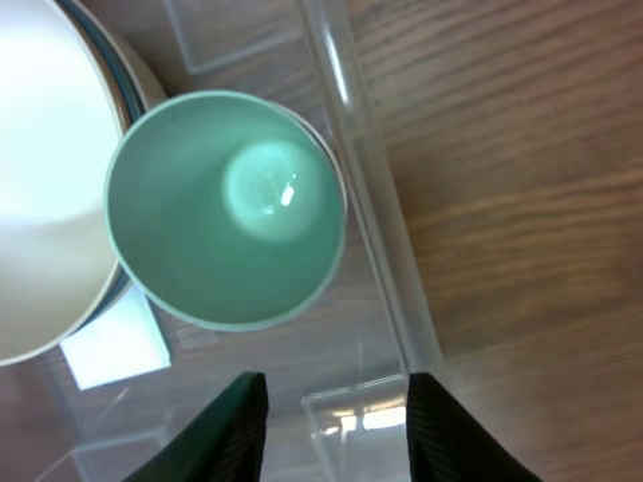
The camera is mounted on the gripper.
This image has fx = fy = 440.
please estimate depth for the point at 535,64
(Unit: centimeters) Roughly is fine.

Approximately 22 centimeters

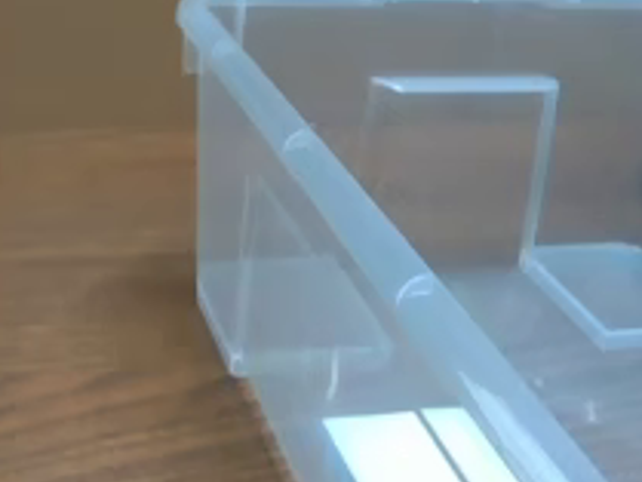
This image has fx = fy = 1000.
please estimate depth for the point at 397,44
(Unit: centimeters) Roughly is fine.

Approximately 45 centimeters

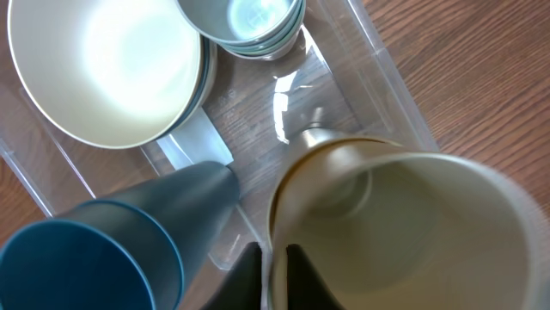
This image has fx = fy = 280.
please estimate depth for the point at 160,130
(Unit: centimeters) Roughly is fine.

Approximately 25 centimeters

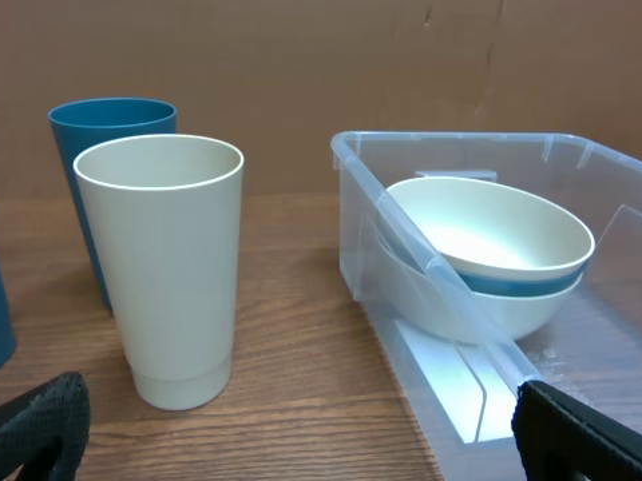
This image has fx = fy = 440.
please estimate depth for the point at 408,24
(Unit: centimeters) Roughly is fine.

Approximately 55 centimeters

